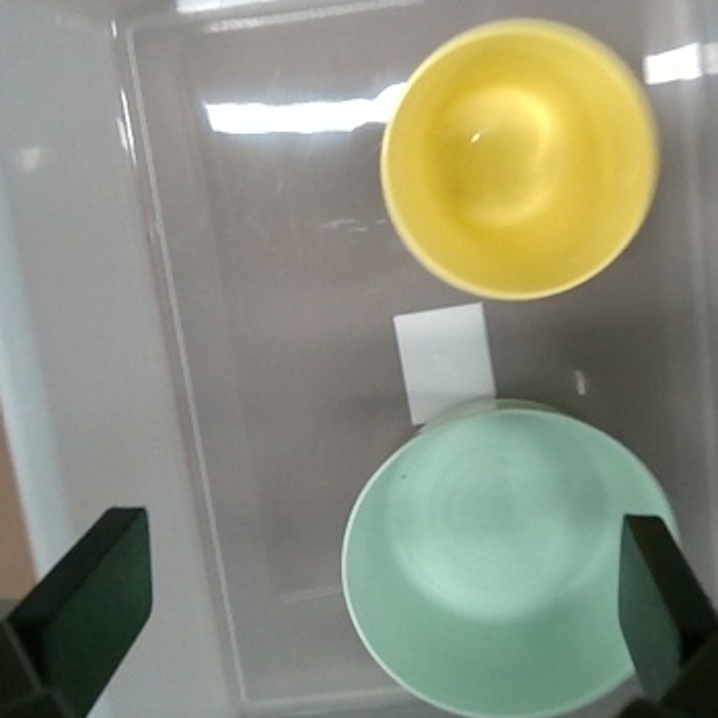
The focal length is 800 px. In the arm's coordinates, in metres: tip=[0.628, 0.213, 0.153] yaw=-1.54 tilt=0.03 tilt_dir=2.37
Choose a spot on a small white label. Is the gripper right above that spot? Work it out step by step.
Small white label: at (443, 365)
Spot straight below the gripper: (420, 370)
Error right in the picture ≈ 0.009 m
Error up in the picture ≈ 0.003 m
Picture right, in the arm's axes = (cos(yaw), sin(yaw)) = (cos(-1.54), sin(-1.54)) = (0.031, -1.000)
Picture up, in the arm's axes = (-sin(yaw), cos(yaw)) = (1.000, 0.031)
Move = error right × picture right + error up × picture up = 0.009 × (0.031, -1.000) + 0.003 × (1.000, 0.031) = (0.003, -0.009) m
Goal = tip + move = (0.628, 0.213) + (0.003, -0.009) = (0.631, 0.204) m
Length of the move = √(0.003² + (-0.009)²) = 0.009 m
Lined up (within 0.02 m)? 0.009 < 0.02, so yes
